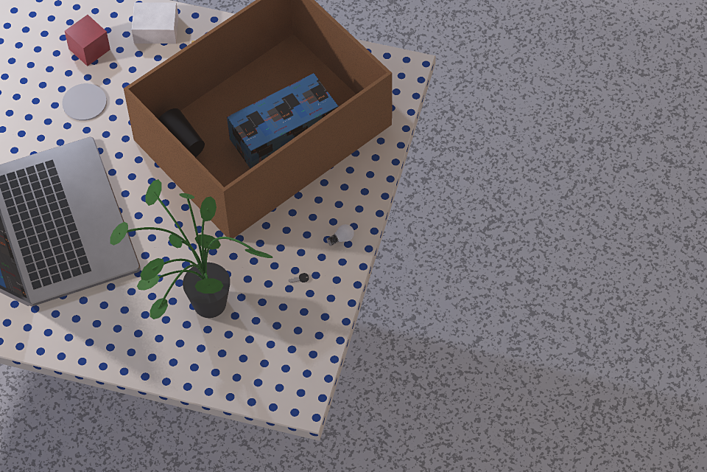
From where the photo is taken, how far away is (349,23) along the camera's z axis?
4.627 metres

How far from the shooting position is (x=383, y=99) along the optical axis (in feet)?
11.791

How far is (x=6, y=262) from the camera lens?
3.488m

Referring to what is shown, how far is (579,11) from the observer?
463.6 centimetres

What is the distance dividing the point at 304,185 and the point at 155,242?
0.301 metres

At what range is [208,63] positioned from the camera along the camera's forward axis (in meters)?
3.663

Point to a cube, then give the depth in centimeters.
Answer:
[87,40], 373.4 centimeters

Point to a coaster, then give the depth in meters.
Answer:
[84, 102], 3.725 meters

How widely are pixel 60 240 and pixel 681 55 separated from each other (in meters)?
1.729

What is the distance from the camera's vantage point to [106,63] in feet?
12.396

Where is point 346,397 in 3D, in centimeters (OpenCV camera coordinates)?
(-1.5, 34.7, 410.6)

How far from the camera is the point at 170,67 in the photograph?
3.584 meters

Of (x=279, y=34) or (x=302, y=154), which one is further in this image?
(x=279, y=34)

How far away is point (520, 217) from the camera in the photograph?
4.334 metres

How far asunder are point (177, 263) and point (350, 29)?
4.113ft

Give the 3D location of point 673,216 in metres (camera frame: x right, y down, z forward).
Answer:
(0.727, -0.044, 4.330)

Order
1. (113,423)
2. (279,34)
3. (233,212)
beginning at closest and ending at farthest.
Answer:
1. (233,212)
2. (279,34)
3. (113,423)

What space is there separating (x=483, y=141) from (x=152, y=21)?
991mm

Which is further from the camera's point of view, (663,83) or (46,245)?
(663,83)
